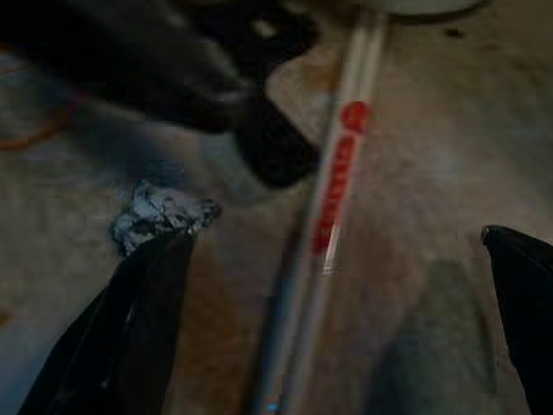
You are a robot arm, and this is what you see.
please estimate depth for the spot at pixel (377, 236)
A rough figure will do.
Around 0.12 metres.

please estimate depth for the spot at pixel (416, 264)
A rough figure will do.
Around 0.12 metres.

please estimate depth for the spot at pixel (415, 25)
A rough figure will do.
Around 0.15 metres.

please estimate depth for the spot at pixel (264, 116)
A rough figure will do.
Around 0.14 metres.

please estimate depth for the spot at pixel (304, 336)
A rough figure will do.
Around 0.11 metres.

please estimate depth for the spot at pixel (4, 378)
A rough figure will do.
Around 0.11 metres.

